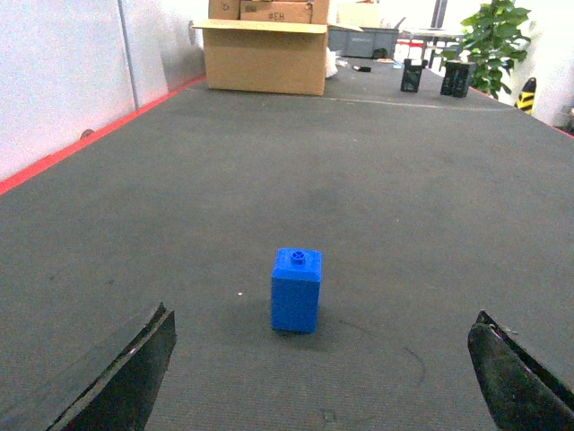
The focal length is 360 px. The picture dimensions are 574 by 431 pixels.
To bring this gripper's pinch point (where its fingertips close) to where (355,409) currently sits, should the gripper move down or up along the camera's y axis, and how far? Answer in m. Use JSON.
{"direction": "down", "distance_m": 0.127}

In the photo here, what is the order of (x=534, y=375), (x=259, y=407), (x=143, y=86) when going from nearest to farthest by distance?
(x=534, y=375), (x=259, y=407), (x=143, y=86)

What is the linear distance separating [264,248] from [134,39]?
93.2 centimetres

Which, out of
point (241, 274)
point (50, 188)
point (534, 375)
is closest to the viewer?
point (534, 375)

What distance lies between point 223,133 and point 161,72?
0.538 meters

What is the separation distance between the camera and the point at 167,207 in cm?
57.0

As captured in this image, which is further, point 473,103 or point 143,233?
point 473,103

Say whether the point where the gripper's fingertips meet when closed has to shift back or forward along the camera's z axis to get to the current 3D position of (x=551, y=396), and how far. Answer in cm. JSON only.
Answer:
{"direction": "back", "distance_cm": 2.7}

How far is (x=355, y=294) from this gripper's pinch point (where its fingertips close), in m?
0.318

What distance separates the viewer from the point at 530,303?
407mm

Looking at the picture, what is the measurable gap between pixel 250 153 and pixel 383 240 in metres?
0.410

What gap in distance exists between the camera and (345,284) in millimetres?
423

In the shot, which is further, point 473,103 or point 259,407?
point 473,103

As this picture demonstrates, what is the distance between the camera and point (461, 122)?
1115 mm

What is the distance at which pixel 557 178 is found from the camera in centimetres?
75.5

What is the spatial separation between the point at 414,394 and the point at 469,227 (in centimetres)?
33.3

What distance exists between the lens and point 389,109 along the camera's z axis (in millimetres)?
1223

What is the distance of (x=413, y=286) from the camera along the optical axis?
425 mm

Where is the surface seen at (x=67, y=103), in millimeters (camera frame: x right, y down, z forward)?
(-514, -273, 813)

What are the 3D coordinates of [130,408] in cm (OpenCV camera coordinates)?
(-3.4, 3.9, 7.5)

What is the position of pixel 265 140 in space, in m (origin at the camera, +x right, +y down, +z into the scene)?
(-0.071, -0.205, 0.886)

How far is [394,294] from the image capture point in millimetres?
412

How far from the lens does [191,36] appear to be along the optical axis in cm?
151.3

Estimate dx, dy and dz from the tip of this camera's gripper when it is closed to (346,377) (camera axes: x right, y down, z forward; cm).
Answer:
(3.7, 11.2, 21.4)

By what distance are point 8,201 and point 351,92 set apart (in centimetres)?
124.2

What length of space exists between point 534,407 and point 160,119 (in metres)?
1.084
